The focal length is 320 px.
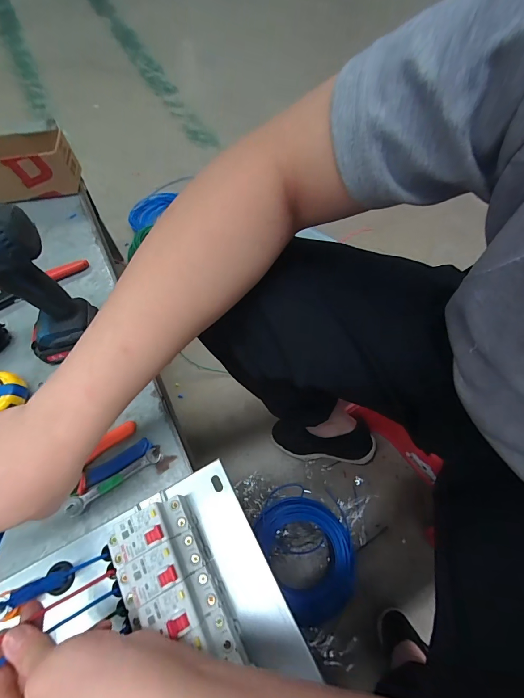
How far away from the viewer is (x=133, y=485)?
0.401 meters

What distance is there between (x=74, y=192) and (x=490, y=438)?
0.827 metres

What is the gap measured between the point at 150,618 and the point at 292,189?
0.372 m

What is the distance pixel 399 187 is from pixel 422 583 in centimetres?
81.0

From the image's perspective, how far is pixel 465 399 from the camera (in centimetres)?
39.0

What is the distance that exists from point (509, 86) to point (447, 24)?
5.2 centimetres

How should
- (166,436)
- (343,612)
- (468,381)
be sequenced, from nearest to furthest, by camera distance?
(468,381), (166,436), (343,612)

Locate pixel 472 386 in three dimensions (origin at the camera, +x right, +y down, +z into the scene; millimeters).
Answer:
(242, 43, 372)

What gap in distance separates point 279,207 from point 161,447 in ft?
1.064

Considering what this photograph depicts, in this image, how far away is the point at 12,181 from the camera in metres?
0.621

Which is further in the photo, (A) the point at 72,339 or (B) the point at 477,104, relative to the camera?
(A) the point at 72,339

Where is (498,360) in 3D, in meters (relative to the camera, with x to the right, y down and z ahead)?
(0.213, 0.011, 0.291)

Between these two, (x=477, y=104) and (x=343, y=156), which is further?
(x=343, y=156)

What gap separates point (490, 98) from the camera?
0.186 metres

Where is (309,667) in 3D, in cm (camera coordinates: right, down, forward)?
(4.5, 30.0, 30.4)

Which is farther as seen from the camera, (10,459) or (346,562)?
(346,562)

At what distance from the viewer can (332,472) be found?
0.813m

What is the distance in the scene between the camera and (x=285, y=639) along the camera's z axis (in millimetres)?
322

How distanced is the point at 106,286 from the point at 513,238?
540 mm

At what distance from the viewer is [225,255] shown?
0.252m

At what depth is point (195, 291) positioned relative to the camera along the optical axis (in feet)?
0.847

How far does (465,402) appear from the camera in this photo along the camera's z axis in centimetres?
39.2

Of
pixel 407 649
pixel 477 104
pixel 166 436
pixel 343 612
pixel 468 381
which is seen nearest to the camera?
pixel 477 104
